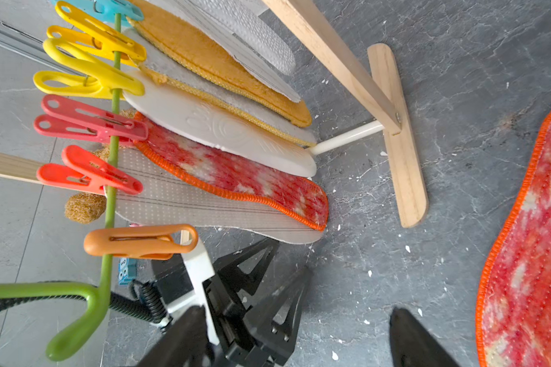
1. tcp to the orange clip at 136,243 along the approach axis, how far
[A] 4 in
[B] 8 in
[C] 2 in
C
2. does the gripper need to shift left to line up with the orange clip at 136,243
[A] No
[B] Yes
B
